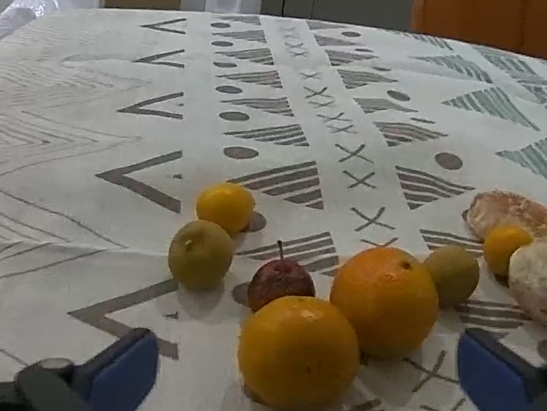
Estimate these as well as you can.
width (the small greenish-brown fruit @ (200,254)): 2.5 centimetres
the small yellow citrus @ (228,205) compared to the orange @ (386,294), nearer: the orange
